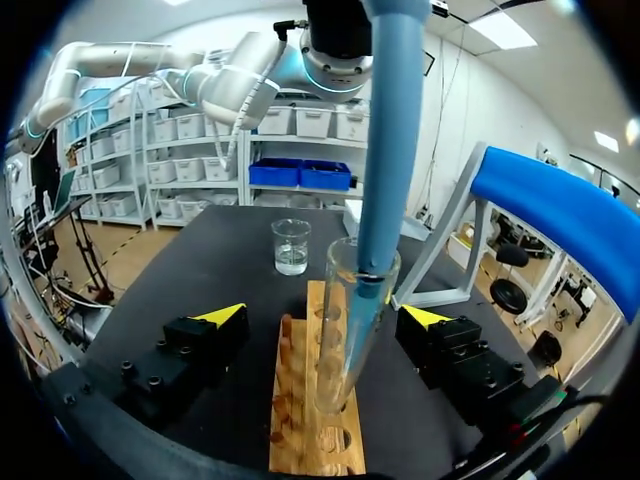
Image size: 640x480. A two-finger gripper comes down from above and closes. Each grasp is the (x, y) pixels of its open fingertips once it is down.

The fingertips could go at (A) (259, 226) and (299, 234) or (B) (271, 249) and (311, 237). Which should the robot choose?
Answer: B

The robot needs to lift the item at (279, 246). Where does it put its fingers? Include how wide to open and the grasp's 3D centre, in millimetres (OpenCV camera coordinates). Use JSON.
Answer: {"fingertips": [[266, 241], [315, 242]], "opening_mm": 85, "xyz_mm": [-57, 13, 358]}

